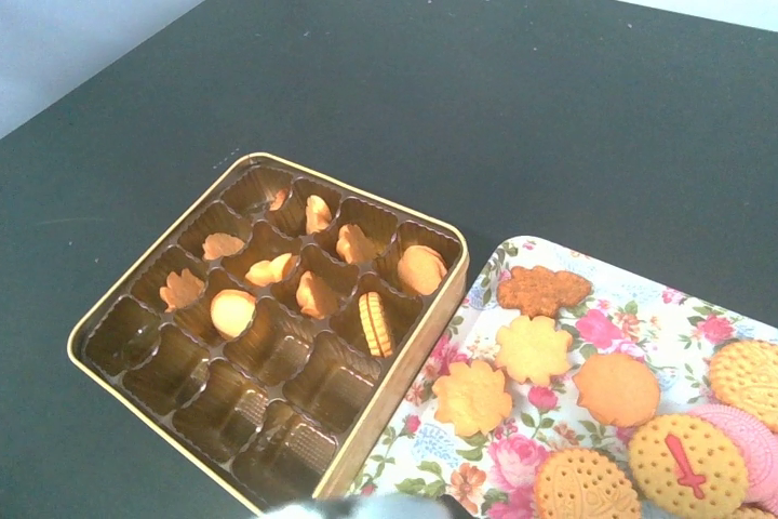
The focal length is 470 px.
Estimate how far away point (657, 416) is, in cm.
23.8
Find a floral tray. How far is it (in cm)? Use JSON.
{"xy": [639, 319], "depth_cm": 28.1}
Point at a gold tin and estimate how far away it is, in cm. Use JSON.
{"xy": [270, 402], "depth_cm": 23.4}
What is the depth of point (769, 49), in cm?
40.1
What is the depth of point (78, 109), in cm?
51.1
